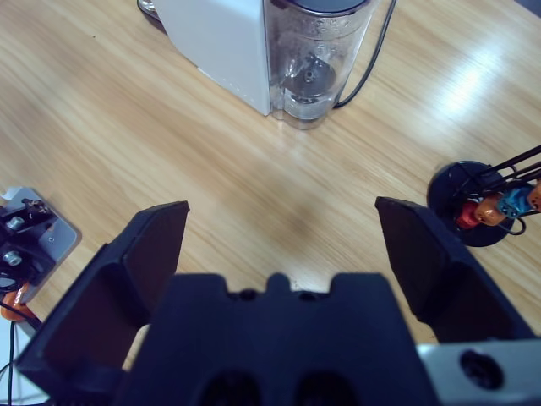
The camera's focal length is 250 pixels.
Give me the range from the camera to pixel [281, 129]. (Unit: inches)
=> Approx. 13.5 inches.
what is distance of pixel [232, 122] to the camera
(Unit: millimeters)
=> Approx. 345 millimeters.
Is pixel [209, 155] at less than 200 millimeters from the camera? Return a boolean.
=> False
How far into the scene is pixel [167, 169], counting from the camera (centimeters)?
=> Approx. 33.4 centimeters.
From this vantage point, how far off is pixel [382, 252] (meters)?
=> Approx. 0.313 meters.
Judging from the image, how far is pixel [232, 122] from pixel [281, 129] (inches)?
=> Approx. 2.6 inches.
